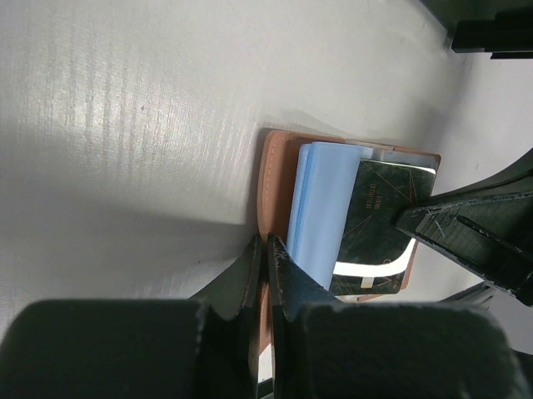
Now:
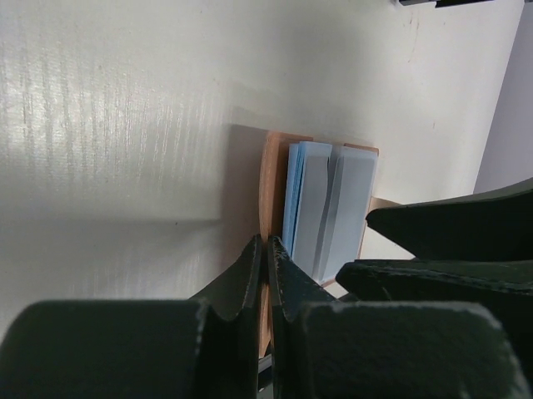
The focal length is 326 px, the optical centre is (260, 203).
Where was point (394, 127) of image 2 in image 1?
hidden
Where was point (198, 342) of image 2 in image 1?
on the gripper
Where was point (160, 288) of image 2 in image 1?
hidden
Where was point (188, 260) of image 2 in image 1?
hidden
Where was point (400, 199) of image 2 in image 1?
hidden
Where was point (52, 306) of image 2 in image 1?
on the gripper
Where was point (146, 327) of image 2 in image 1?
on the gripper
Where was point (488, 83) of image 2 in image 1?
out of view
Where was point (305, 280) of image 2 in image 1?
on the gripper
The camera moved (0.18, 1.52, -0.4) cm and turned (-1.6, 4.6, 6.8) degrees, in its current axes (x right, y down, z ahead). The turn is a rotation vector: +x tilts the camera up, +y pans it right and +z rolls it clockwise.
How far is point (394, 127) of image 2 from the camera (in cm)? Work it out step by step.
Match in image 1: hidden, so can't triangulate
Depth by eye ≈ 27.0 cm
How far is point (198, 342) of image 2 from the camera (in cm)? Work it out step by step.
Match in image 1: it moves with the camera, so can't triangulate
Depth by eye ≈ 3.1 cm
